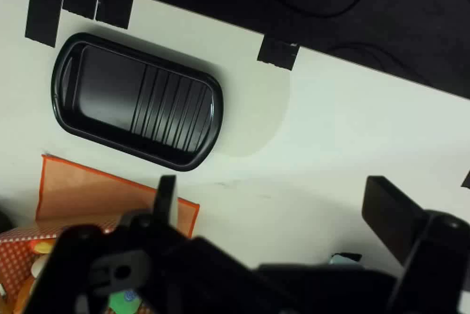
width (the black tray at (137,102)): 15.0 centimetres
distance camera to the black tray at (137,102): 52.4 centimetres
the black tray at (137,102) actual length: 25.6 centimetres
